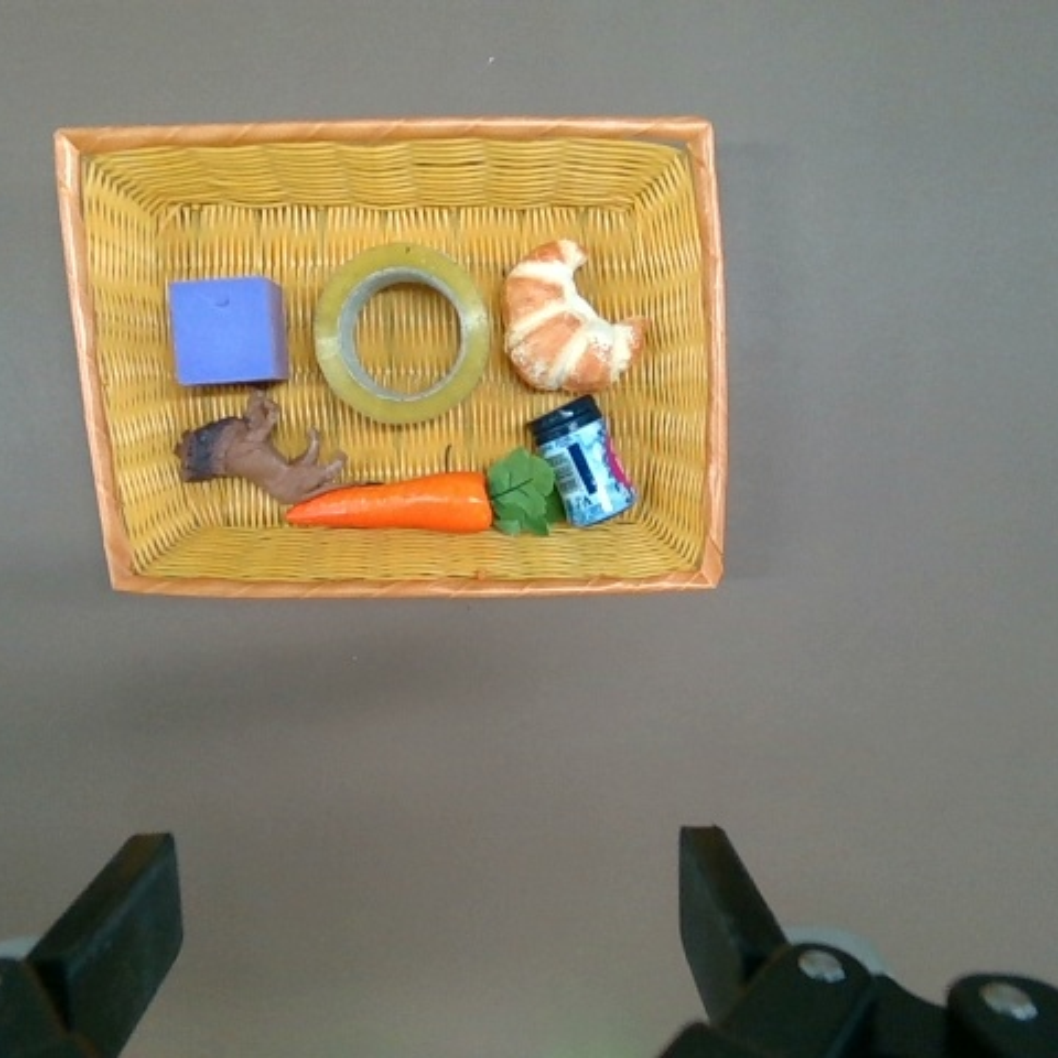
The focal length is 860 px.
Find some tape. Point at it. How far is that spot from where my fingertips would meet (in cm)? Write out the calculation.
Where the fingertips would meet: pixel (431, 843), depth ≈ 16.4 cm
Tape: pixel (402, 263), depth ≈ 54.0 cm
Forward = object depth − fingertip depth = 54.0 − 16.4 = 37.6 cm
Right of the fingertips ≈ -4.4 cm
Down from the fingertips ≈ -23.0 cm
Total distance = √(forward² + right² + down²) = √(37.6² + (-4.4)² + (-23.0)²) = 44.3 cm
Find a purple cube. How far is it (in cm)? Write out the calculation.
Pixel: (225, 320)
Edges: (173, 334), (283, 327)
Size in the image = √((283 − 173)² + (334 − 327)²) = 110 px
Physical size ≈ 6.6 cm
Depth = focal length × physical size / size in the image = 860 × 6.6 / 110 = 51.6 cm
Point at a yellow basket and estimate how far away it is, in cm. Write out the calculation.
Pixel: (285, 203)
Edges: (81, 366), (724, 350)
Size in the image = √((724 − 81)² + (366 − 350)²) = 643 px
Physical size ≈ 39.0 cm
Depth = focal length × physical size / size in the image = 860 × 39.0 / 643 = 52.2 cm
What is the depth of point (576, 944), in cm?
64.2
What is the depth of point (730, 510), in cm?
59.4
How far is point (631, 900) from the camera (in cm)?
63.7
